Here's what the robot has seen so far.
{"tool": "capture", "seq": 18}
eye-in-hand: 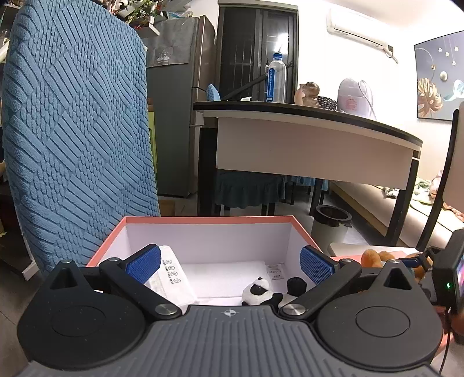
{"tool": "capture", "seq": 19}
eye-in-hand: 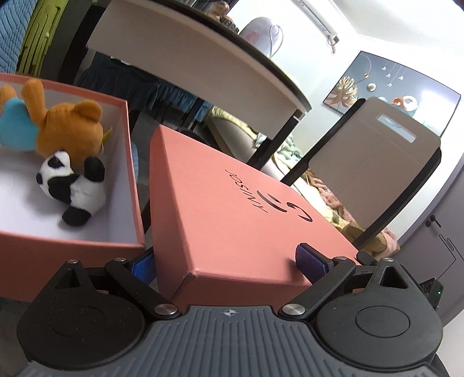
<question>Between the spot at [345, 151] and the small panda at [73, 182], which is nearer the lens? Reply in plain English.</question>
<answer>Looking at the small panda at [73, 182] and the spot at [345, 151], the camera sits closer to the small panda at [73, 182].</answer>
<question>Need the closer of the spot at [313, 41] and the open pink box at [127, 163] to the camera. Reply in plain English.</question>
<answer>Between the spot at [313, 41] and the open pink box at [127, 163], the one more in the foreground is the open pink box at [127, 163].</answer>
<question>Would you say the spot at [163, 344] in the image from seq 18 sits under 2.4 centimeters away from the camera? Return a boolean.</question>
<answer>False</answer>
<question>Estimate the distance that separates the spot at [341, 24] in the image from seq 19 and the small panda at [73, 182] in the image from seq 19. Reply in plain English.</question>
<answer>The straight-line distance between the spot at [341, 24] in the image from seq 19 and the small panda at [73, 182] in the image from seq 19 is 315.6 centimeters.</answer>
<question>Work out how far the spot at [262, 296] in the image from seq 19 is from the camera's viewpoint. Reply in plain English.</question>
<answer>The spot at [262, 296] in the image from seq 19 appears at a camera distance of 11.0 centimeters.</answer>
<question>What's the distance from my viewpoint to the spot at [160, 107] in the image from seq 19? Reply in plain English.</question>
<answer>The camera sees the spot at [160, 107] in the image from seq 19 at a depth of 181.7 centimeters.</answer>
